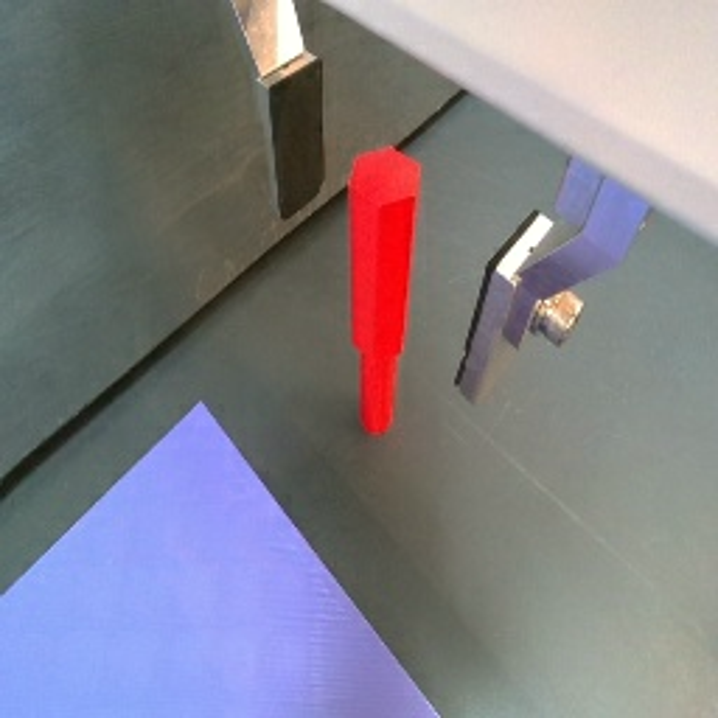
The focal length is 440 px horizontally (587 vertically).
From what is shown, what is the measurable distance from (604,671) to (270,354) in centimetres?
17.5

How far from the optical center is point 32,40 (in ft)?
0.633

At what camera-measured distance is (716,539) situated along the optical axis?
7.06 inches

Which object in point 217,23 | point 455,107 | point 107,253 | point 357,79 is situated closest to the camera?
point 107,253

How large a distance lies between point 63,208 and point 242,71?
0.109m

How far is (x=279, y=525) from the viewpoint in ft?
0.425

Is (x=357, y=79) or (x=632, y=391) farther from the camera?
(x=357, y=79)

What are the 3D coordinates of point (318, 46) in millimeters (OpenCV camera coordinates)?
(-20, -146, 269)

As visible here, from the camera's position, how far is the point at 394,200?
0.412ft

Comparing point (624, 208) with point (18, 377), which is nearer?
point (624, 208)

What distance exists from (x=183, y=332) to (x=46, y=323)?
0.205 ft

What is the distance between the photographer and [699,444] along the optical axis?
0.200 meters

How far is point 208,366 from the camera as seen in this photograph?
0.227 meters

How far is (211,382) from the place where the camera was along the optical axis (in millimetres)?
222

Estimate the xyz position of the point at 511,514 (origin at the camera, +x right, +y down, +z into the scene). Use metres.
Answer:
(0.069, 0.049, 0.186)

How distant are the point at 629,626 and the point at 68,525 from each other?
230mm

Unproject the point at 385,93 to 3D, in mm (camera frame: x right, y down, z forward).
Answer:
(24, -136, 296)

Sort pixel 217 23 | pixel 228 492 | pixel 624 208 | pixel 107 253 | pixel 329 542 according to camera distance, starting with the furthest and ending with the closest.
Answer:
pixel 217 23 → pixel 107 253 → pixel 329 542 → pixel 228 492 → pixel 624 208

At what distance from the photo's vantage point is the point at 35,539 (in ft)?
0.608

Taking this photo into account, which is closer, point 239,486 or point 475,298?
point 239,486

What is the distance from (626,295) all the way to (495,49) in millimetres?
221

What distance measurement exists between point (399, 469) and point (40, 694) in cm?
13.5

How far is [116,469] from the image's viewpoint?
0.200 m
